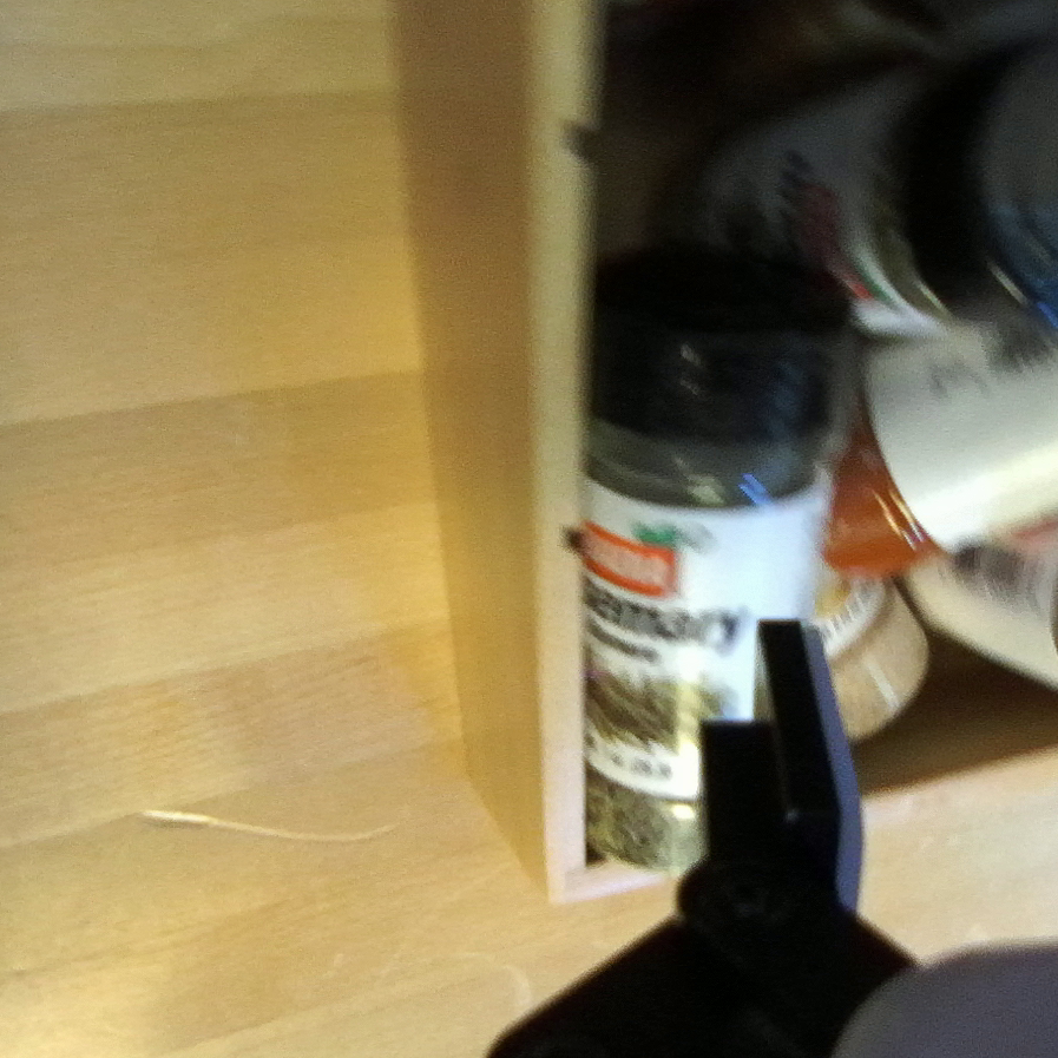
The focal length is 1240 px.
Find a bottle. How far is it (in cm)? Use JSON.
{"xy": [721, 330], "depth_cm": 18.4}
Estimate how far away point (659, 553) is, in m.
0.195
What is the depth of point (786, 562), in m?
0.202
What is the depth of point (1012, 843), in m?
0.362
